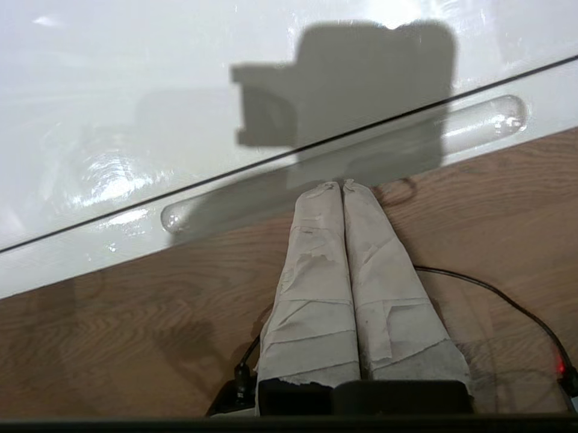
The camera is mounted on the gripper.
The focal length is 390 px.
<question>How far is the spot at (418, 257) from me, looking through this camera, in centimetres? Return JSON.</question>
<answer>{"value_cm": 75.1}</answer>
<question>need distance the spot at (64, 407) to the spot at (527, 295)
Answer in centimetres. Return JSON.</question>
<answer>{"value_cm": 118.6}</answer>
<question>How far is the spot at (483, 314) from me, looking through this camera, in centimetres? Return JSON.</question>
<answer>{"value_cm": 76.7}</answer>
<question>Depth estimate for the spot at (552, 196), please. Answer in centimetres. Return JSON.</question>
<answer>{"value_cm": 66.9}</answer>
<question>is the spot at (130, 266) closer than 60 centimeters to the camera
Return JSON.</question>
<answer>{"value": false}</answer>
